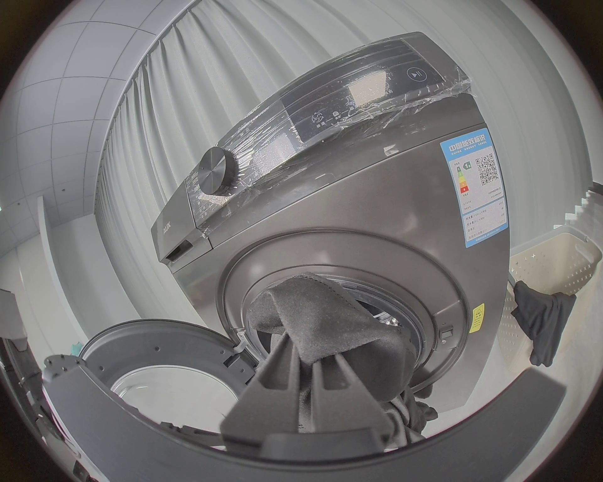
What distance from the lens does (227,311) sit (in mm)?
302

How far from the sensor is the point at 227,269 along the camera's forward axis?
9.66 inches

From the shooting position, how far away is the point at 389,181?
0.437 feet

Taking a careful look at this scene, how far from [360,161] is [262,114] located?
0.387 ft

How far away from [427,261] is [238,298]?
0.291 m

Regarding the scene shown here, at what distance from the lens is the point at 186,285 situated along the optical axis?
0.311 meters

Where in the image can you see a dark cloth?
[540, 320]

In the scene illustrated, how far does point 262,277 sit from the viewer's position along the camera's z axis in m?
0.237

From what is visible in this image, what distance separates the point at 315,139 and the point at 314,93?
52 millimetres

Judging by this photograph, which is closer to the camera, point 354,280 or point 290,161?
point 290,161

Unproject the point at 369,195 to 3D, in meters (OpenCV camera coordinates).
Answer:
(0.063, -0.043, 0.143)

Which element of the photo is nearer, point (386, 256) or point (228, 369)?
point (386, 256)

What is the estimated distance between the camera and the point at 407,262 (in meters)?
0.159

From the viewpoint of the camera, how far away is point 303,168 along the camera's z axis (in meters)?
0.150

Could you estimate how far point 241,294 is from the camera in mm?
267

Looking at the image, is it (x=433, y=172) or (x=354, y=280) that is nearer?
(x=433, y=172)

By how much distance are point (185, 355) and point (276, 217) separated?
0.309 meters

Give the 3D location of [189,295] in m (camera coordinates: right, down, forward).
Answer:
(-0.264, 0.127, 0.325)
